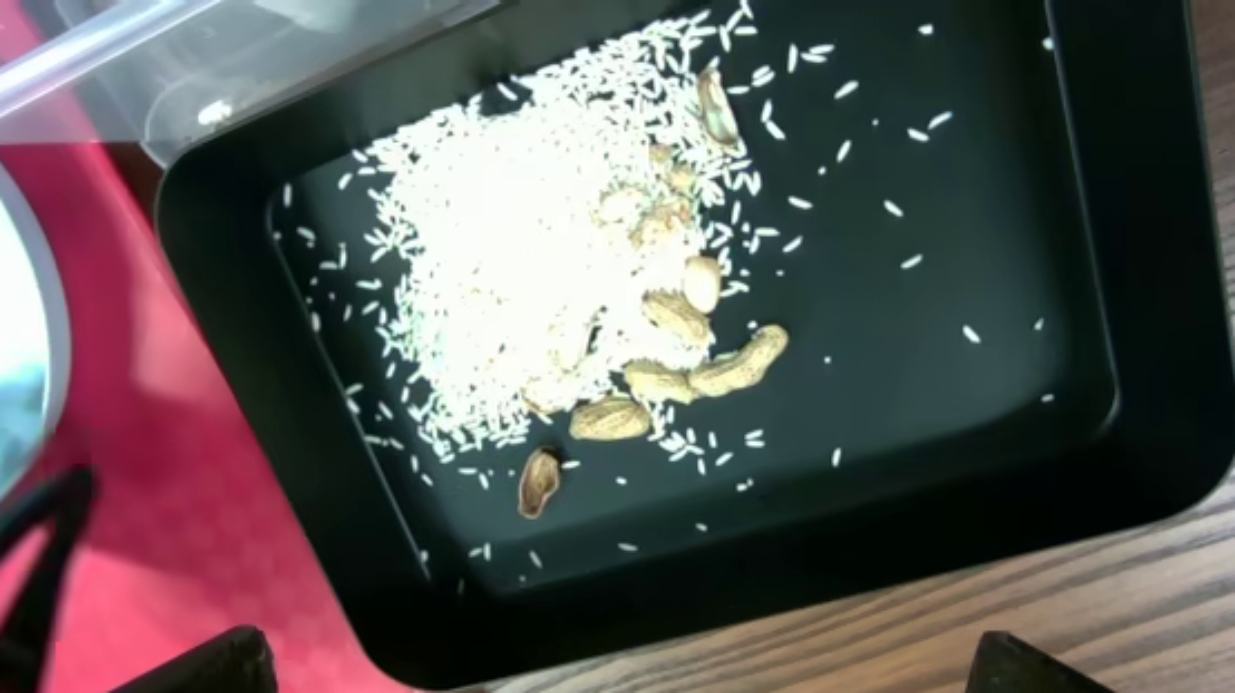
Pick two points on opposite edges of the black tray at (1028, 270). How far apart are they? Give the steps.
Real size ~ 27.0 cm
Edge pixels: (232, 389), (1204, 161)
Size in pixels = sqrt((1204 - 232)**2 + (389 - 161)**2) = 998 px
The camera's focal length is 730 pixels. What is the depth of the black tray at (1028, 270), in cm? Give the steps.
Depth = focal length * real size / size in pixels = 730 * 27.0 / 998 = 19.7 cm
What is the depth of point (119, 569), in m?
0.29
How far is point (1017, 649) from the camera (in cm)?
8.5
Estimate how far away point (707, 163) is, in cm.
21.9
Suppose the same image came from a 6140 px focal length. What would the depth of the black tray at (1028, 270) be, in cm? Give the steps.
Depth = focal length * real size / size in pixels = 6140 * 27.0 / 998 = 166.1 cm
